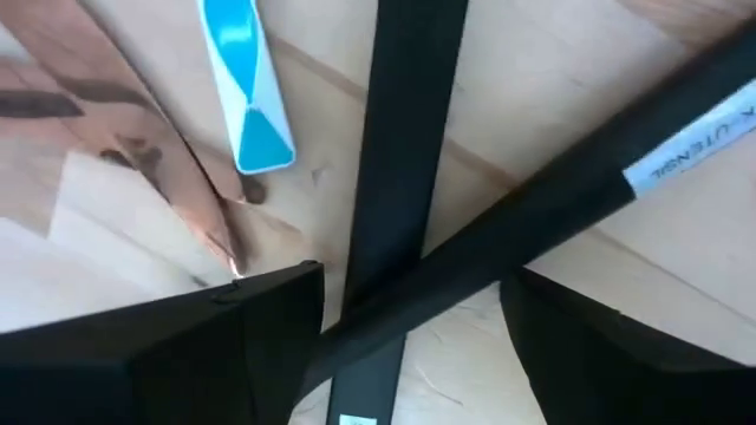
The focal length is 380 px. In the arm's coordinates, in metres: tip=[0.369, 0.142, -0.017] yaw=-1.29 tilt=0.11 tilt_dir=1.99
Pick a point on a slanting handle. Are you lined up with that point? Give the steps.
Slanting handle: at (353, 337)
Spot straight below the gripper: (417, 279)
Error right in the picture ≈ -0.017 m
Error up in the picture ≈ -0.011 m
Picture right, in the arm's axes = (cos(yaw), sin(yaw)) = (cos(-1.29), sin(-1.29)) = (0.277, -0.961)
Picture up, in the arm's axes = (-sin(yaw), cos(yaw)) = (0.961, 0.277)
Move = error right * picture right + error up * picture up = -0.017 * (0.277, -0.961) + (-0.011) * (0.961, 0.277) = (-0.015, 0.013) m
Target = tip + move = (0.369, 0.142) + (-0.015, 0.013) = (0.354, 0.155) m
Length of the move = sqrt((-0.015)^2 + 0.013^2) = 0.01985 m
Lined up (within 0.02 m)? 0.01985 < 0.02, so yes
